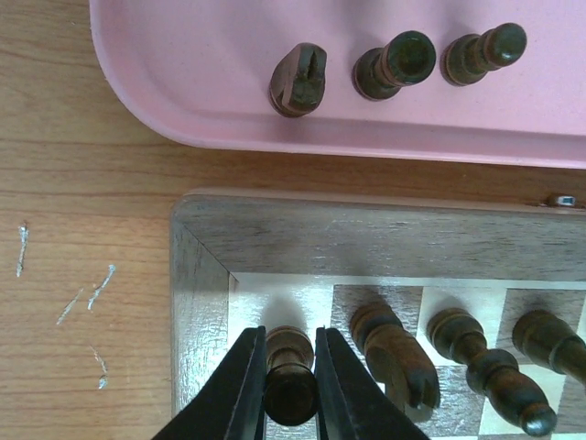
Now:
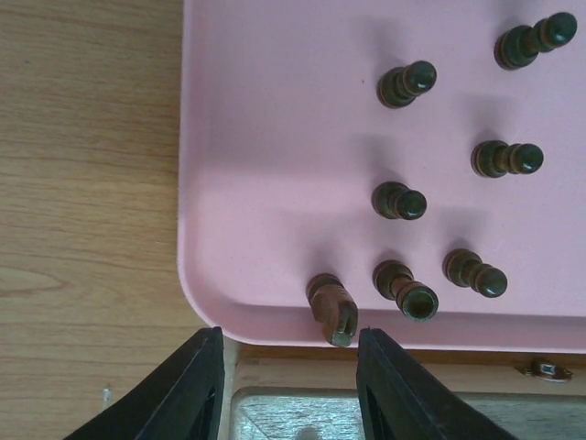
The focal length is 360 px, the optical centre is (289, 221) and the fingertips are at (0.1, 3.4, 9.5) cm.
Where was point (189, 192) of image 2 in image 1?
out of view
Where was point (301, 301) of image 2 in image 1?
[263, 107]
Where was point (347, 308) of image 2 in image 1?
[311, 47]
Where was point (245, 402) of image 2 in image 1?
[187, 212]
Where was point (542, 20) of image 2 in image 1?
out of view
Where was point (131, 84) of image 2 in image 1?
out of view
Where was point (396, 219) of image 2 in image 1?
out of view
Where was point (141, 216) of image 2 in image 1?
out of view
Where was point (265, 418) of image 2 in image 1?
[215, 235]
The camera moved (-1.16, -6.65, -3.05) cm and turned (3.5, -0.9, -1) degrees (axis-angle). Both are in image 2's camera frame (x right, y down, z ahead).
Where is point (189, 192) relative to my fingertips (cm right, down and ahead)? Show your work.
Match in image 1: out of view, so can't triangulate
Estimated depth ≈ 13.8 cm
Right of the camera = (x − centre x) × depth ÷ focal length = (189 − 289) × 13.8 ÷ 360 = -3.8 cm
Down from the camera = (y − centre y) × depth ÷ focal length = (192 − 221) × 13.8 ÷ 360 = -1.1 cm
From the fingertips = (right, down, depth) − fingertips = (-3.8, -1.1, 13.8) − (0.1, 3.4, 9.5) = (-3.9, -4.5, 4.3) cm
Would the fingertips close on that exact spot? no
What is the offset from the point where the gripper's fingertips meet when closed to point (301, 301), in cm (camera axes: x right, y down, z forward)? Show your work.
Match in image 1: (263, 107)
Lens distortion: small
With the camera's turn undone = (263, 107) rotated by (-3.5, 0.9, 1) degrees = (271, 130)
Disparity in y = 130 − 301 = -171 px
Pixels from centre = 130 − 221 = -91 px
Depth = (focal length × move down − pixels from centre × move ahead) ÷ disparity = (360 × (-6.65) − (-91) × (-3.05)) ÷ (-171) = (-2394 − 277.55) ÷ (-171) = -2671.55 ÷ (-171) = 15.6 cm
Right of the camera = (x − centre x) × depth ÷ focal length = (301 − 289) × 15.6 ÷ 360 = 0.5 cm
Down from the camera = (y − centre y) × depth ÷ focal length = (301 − 221) × 15.6 ÷ 360 = 3.5 cm
From the fingertips = (right, down, depth) − fingertips = (0.5, 3.5, 15.6) − (0.1, 3.4, 9.5) = (0.4, 0.1, 6.1) cm
Would the fingertips close on that exact spot? no
